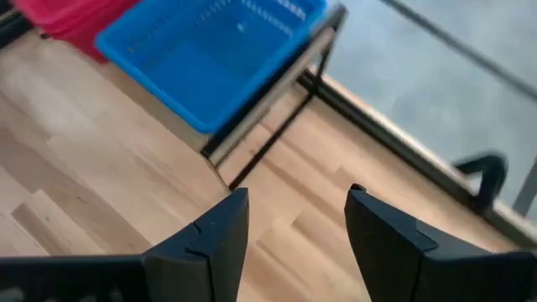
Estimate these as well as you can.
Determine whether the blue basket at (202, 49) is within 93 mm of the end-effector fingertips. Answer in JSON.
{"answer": false}
